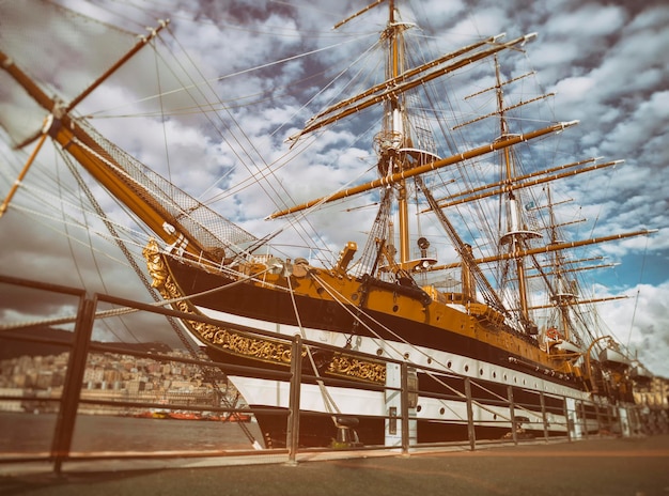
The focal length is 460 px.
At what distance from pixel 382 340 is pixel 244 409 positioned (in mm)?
7696

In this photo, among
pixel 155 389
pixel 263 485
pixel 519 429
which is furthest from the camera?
pixel 519 429

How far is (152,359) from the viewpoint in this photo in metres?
2.94

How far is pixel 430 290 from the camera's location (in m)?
14.3

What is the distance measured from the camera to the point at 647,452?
5.33 m

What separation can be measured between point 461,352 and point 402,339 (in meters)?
2.62

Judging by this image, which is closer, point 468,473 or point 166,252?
point 468,473

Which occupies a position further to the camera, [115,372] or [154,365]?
[154,365]

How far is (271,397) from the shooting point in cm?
941

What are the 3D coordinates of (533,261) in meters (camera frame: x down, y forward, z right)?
(0.93, 31.88, 13.89)

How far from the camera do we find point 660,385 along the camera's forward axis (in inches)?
310

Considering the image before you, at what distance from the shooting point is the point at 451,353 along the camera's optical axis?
1255 cm

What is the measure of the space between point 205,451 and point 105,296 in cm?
142

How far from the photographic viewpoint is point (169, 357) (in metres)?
2.88

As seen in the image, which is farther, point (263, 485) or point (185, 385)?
point (185, 385)

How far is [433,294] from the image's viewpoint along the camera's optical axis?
46.3 feet

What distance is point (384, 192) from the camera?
1819 centimetres

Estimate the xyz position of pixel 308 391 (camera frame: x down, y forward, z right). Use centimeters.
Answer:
(307, 978, -56)

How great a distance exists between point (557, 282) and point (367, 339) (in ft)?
115

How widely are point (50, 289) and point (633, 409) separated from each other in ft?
44.2

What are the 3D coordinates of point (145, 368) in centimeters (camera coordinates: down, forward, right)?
(83, 317, -131)

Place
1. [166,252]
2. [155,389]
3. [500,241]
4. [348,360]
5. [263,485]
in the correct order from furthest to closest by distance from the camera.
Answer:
[500,241] → [348,360] → [166,252] → [155,389] → [263,485]

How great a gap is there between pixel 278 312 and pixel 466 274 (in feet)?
36.2
